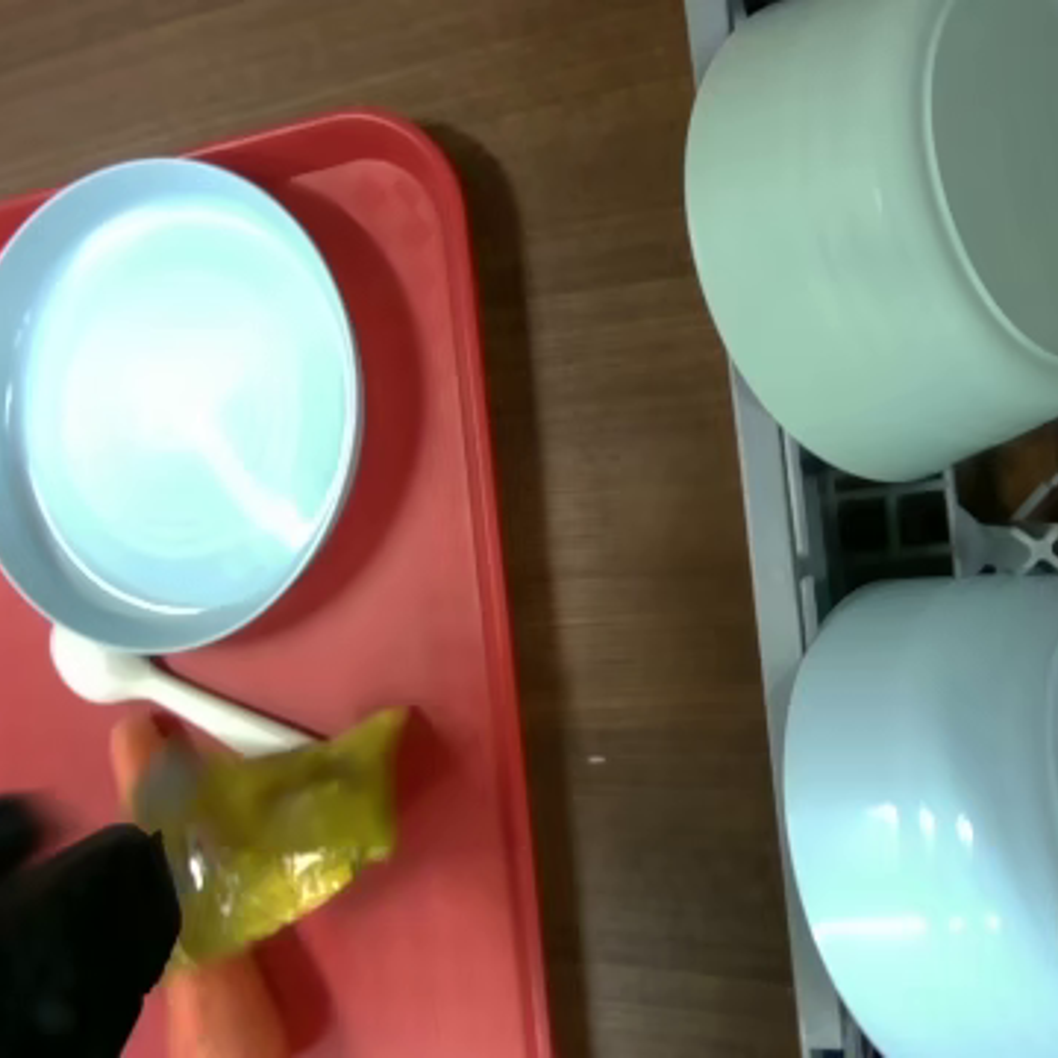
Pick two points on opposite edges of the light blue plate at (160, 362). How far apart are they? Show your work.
Physical size ≈ 18.4 cm
Opposite edges: (158, 160), (158, 650)
Size in pixels = 650 - 160 = 490 px
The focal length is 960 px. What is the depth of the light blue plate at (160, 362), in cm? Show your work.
Depth = focal length * physical size / size in pixels = 960 * 18.4 / 490 = 36.0 cm
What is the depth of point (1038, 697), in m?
0.176
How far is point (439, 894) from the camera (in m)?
0.343
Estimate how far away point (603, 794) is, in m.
0.327
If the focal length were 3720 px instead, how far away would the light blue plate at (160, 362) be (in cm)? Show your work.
Depth = focal length * physical size / size in pixels = 3720 * 18.4 / 490 = 139.7 cm
